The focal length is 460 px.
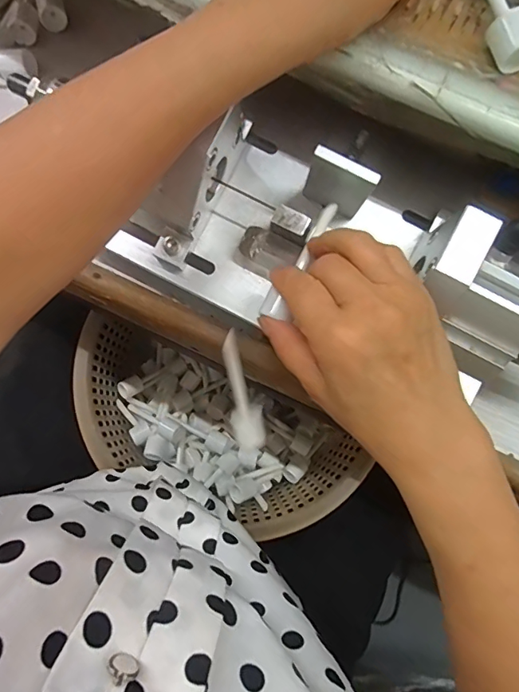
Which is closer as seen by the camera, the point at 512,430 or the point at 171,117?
the point at 171,117

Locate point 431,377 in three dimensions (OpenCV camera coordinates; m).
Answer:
(0.077, 0.014, 0.211)

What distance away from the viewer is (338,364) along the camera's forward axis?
20.3cm

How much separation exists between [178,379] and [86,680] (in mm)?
398

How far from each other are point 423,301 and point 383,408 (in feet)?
0.169

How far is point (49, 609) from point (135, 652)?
36 millimetres

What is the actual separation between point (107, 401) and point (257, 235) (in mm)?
294

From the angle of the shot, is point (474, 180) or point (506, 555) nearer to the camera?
point (506, 555)

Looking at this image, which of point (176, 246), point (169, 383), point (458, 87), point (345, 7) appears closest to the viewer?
point (345, 7)

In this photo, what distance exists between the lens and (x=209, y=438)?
49.3cm

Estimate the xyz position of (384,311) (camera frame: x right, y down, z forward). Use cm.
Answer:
(5.3, -1.5, 19.9)

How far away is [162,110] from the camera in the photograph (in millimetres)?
183

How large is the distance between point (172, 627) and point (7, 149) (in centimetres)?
19.4

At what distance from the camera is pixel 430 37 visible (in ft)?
0.813

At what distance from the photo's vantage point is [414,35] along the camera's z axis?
246 millimetres

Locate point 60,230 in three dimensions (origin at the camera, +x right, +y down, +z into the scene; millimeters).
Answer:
(-82, -48, 188)

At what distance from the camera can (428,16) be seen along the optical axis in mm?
250

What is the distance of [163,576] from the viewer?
0.659 feet

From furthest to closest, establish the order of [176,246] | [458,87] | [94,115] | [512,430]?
1. [512,430]
2. [176,246]
3. [458,87]
4. [94,115]

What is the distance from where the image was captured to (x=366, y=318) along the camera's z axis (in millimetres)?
199

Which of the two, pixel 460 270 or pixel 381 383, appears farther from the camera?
pixel 460 270

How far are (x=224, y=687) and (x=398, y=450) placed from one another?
0.397 ft

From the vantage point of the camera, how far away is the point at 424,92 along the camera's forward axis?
0.229 metres
